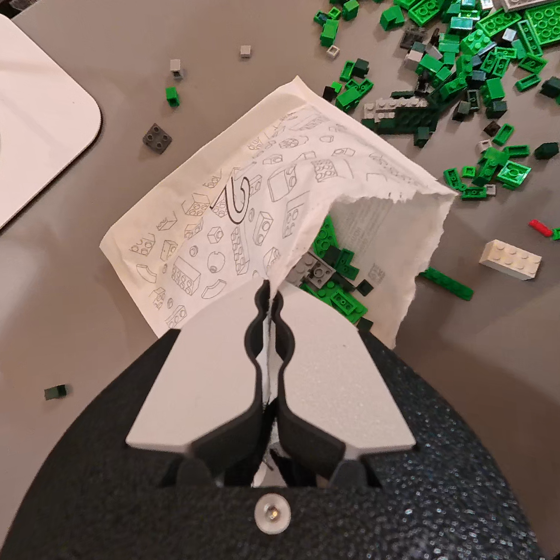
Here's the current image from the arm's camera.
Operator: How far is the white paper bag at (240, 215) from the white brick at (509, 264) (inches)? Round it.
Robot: Roughly 7 in in a straight line.
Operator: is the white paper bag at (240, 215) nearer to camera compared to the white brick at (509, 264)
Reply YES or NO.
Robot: YES
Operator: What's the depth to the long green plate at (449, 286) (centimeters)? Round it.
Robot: Depth: 22 cm.
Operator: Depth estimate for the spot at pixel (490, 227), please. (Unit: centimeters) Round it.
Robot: Estimated at 23 cm.
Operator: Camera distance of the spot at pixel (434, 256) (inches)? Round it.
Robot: Somewhere near 9 in.
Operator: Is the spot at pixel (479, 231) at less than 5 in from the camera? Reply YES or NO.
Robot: NO
